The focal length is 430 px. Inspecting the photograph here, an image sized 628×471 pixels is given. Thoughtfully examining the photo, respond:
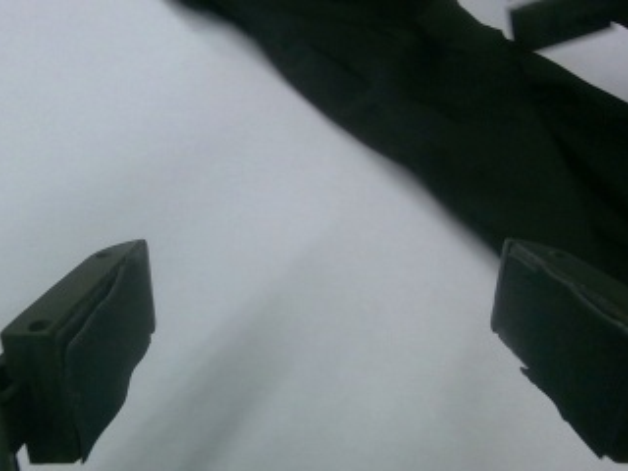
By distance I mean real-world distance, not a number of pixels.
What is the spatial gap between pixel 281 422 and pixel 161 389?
4.2 cm

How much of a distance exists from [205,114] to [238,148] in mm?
30

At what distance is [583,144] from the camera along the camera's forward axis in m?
0.272

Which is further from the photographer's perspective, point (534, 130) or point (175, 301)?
point (534, 130)

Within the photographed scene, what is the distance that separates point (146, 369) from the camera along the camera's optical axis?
14.1 centimetres

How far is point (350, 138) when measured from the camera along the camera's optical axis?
23.6cm

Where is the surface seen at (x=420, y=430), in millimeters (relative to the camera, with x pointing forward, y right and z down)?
(151, 37, 68)

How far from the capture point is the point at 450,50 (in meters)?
0.280

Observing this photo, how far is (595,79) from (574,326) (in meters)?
0.324

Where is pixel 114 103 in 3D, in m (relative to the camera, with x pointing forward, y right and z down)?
(0.212, -0.103, -0.069)

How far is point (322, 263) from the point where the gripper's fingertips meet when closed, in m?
0.069

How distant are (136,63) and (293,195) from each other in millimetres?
124

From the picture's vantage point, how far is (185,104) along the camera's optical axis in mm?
223

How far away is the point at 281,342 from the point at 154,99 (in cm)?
14.8

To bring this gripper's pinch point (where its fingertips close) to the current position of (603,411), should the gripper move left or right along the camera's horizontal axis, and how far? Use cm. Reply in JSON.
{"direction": "right", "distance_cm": 4.6}

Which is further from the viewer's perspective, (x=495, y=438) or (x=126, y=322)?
(x=495, y=438)

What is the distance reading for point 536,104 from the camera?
28.4 cm

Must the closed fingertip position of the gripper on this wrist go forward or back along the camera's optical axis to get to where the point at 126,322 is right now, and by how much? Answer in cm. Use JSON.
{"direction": "back", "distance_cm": 3.3}

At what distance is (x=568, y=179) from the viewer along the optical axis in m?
0.227

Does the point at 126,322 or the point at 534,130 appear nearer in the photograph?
the point at 126,322

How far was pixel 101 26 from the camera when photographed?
24.9cm

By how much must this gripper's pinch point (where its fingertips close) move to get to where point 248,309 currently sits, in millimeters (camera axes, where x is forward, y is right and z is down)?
(49, -26, 21)

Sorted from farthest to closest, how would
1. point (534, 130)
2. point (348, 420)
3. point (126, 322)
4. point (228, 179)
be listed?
point (534, 130), point (228, 179), point (348, 420), point (126, 322)

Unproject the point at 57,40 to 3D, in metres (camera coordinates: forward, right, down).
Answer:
(0.233, -0.148, -0.113)

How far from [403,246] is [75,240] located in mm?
140

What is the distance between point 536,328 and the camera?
0.087 metres

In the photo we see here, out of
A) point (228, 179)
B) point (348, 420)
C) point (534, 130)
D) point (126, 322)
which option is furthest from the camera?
point (534, 130)
